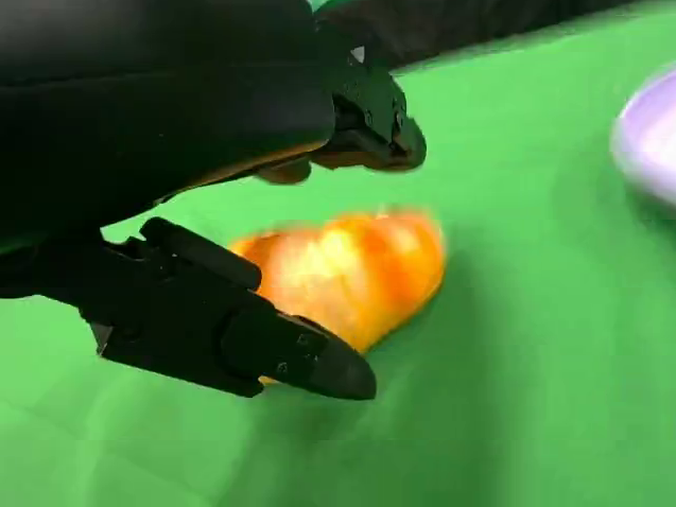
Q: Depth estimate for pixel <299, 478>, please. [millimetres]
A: Its depth is about 134 millimetres.
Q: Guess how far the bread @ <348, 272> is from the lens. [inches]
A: The bread @ <348, 272> sits about 5.6 inches away.
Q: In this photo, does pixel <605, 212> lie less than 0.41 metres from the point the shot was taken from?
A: yes
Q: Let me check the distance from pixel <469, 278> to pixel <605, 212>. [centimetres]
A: Around 6.5 centimetres, point to point.
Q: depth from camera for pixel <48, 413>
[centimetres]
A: Somewhere near 22.7 centimetres.
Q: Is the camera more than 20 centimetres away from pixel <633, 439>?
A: no
